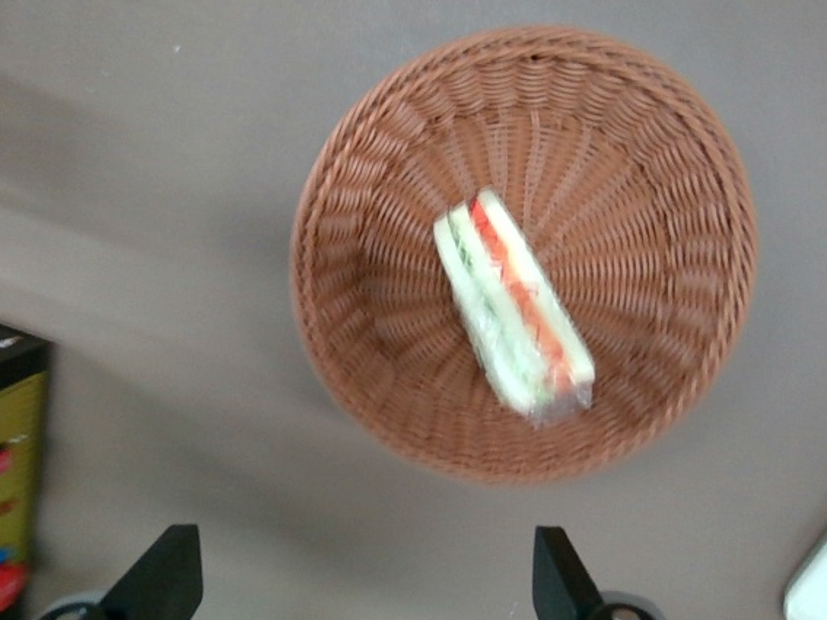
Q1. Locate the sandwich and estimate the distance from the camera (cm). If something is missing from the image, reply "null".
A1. (512, 324), 32.4 centimetres

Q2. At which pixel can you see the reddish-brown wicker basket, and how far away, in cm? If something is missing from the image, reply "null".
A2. (366, 390), 41.2 centimetres

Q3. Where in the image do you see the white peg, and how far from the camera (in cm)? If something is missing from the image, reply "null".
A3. null

